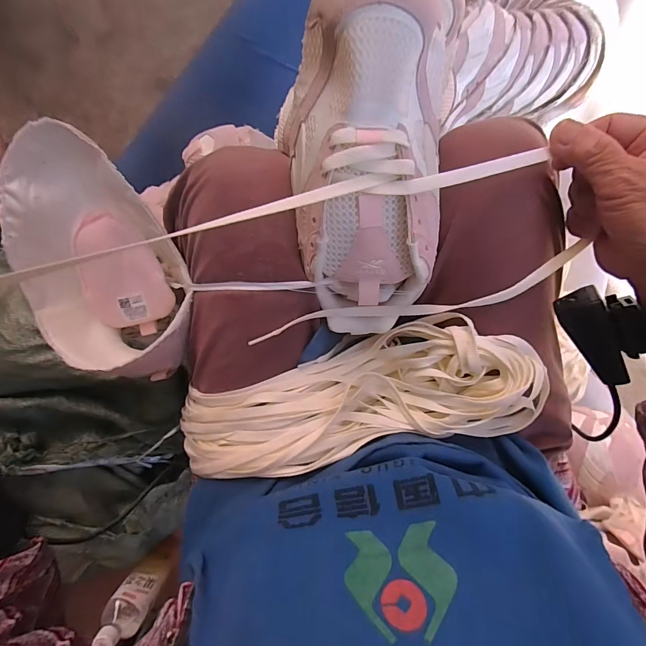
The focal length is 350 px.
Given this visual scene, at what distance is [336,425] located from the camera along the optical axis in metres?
0.296

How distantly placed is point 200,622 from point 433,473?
16.6 cm

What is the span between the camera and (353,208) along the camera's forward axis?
227 millimetres

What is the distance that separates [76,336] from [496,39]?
670 mm

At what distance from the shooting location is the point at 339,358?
310 millimetres

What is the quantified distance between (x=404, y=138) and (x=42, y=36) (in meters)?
0.883

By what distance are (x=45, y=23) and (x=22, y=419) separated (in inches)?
29.14

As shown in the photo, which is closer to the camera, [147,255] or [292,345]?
[292,345]

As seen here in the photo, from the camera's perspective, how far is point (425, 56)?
210 millimetres

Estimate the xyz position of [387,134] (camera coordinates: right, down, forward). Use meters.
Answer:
(0.038, -0.110, 0.208)

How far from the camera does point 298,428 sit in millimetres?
282

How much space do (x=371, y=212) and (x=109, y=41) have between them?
810 millimetres

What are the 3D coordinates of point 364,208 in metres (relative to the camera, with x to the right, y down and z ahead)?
(0.027, -0.073, 0.227)

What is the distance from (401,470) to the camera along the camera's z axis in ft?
0.810

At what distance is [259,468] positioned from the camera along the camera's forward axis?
0.910 feet

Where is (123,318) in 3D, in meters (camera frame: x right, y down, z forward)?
(-0.195, -0.004, 0.350)

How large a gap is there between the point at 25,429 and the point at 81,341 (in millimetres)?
350

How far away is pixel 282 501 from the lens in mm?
252

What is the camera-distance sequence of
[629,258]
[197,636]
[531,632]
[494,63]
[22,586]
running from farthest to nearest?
[494,63], [22,586], [629,258], [197,636], [531,632]

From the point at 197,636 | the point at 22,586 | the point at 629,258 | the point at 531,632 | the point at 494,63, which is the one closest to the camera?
the point at 531,632

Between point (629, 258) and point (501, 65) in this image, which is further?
point (501, 65)

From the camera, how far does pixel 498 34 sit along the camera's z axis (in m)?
0.517

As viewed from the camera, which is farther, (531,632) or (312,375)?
(312,375)
